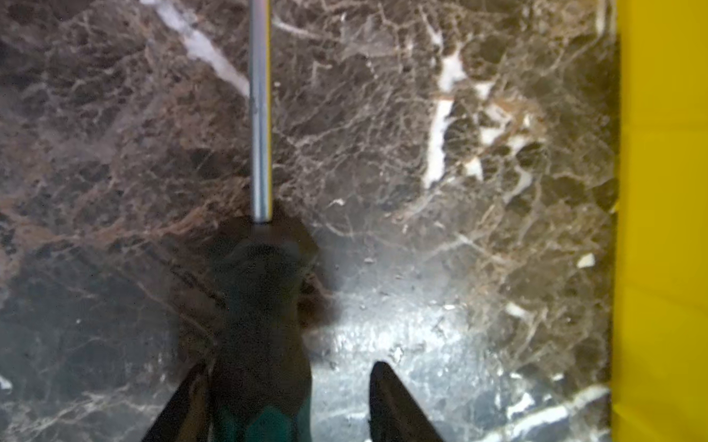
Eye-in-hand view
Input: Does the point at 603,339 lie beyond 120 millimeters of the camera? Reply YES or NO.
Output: YES
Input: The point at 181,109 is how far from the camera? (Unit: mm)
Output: around 92 millimeters
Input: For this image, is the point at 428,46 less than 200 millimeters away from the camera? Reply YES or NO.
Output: YES
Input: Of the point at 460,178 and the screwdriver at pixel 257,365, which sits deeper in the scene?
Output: the point at 460,178
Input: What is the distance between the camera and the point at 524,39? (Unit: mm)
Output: around 116 millimeters
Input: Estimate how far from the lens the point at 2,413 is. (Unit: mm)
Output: around 95 millimeters
